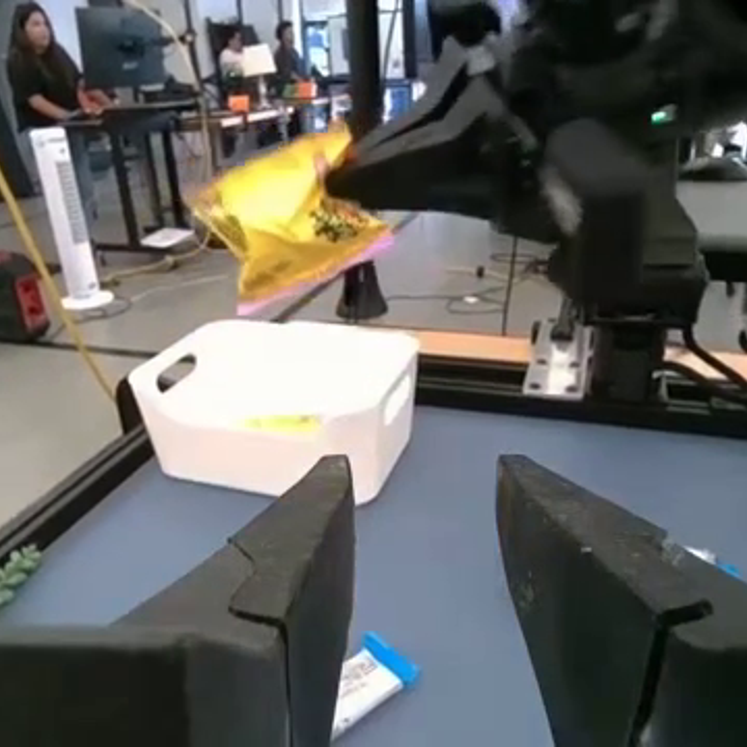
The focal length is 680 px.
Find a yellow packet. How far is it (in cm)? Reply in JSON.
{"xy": [299, 235], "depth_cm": 28.1}
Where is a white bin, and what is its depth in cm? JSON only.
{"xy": [293, 395], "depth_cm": 56.6}
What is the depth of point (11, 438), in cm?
231.1
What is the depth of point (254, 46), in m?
4.708
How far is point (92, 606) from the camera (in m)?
0.391
